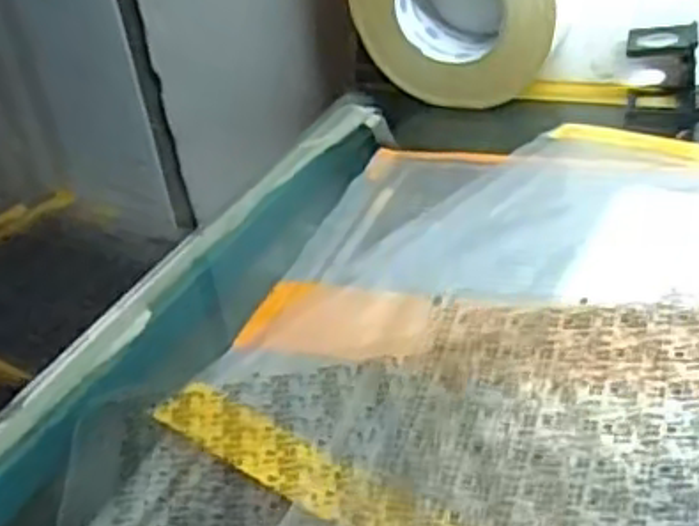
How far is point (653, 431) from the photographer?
33.2cm

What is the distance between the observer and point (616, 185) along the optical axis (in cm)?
56.2

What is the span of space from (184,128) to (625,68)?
488mm

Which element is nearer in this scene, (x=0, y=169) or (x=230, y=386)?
(x=230, y=386)

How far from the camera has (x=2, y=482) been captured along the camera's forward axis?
1.447 feet

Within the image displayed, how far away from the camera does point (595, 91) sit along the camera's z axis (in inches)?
27.46

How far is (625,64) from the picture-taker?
0.69m

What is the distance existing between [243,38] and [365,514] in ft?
2.46

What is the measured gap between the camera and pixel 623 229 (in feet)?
1.71

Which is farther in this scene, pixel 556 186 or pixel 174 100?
pixel 174 100

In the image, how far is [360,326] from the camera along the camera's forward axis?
1.555 feet

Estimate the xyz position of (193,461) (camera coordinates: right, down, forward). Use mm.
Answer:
(-64, 82, 411)

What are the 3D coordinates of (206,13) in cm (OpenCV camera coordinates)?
(-14.2, -24.8, 98.8)

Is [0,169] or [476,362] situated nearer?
[476,362]

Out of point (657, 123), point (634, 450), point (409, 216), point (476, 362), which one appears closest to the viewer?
point (634, 450)

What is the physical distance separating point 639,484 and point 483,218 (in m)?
0.25

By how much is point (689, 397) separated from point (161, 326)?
1.012 ft

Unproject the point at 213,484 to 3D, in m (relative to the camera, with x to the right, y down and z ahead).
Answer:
(-0.054, 0.089, 0.398)

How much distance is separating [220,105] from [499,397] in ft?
2.42

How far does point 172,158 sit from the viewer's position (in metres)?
1.01

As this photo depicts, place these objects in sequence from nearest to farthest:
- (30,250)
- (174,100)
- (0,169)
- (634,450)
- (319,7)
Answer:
(634,450), (319,7), (174,100), (30,250), (0,169)

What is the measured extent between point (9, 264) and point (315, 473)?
0.76 m

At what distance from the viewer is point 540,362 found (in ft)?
1.21
